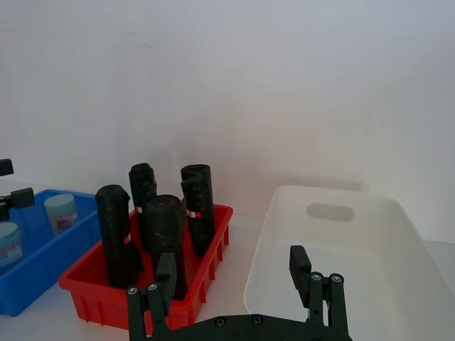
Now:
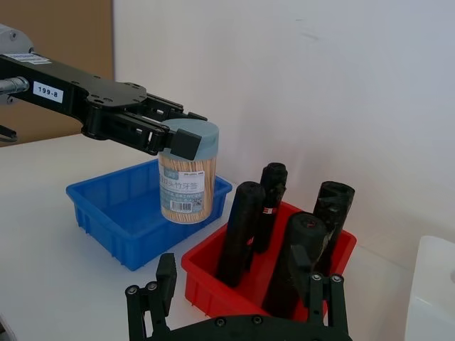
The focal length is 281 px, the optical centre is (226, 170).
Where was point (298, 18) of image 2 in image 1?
[129, 33]
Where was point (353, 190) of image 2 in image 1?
[208, 166]
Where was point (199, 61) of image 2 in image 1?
[52, 91]
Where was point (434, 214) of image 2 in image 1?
[287, 169]
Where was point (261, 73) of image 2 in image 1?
[114, 89]
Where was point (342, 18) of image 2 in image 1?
[165, 27]
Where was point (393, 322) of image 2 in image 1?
[275, 265]
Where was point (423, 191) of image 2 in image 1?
[273, 153]
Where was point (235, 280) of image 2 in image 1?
[128, 282]
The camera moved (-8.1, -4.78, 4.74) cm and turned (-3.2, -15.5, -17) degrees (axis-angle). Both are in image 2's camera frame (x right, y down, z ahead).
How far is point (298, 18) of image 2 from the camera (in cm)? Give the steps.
In image 1: (129, 33)
Lens distortion: small
Without the rotation = (129, 33) rotated by (3.2, 15.5, 17) degrees = (251, 7)
Disparity in x = 251 − 298 = -47 px
Pixels from centre = 251 − 226 = 25 px
Depth = (focal length × move right − pixels from centre × move ahead) / disparity = (281 × (-8.1) − 25 × 4.74) / (-47) = (-2276.1 − 118.5) / (-47) = -2394.6 / (-47) = 50.9 cm
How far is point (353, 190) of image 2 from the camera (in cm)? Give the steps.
In image 1: (208, 166)
Lens distortion: small
Without the rotation = (208, 166) rotated by (3.2, 15.5, 17) degrees = (288, 156)
Disparity in x = 288 − 353 = -65 px
Pixels from centre = 288 − 226 = 62 px
Depth = (focal length × move right − pixels from centre × move ahead) / disparity = (281 × (-8.1) − 62 × 4.74) / (-65) = (-2276.1 − 293.88) / (-65) = -2569.98 / (-65) = 39.5 cm
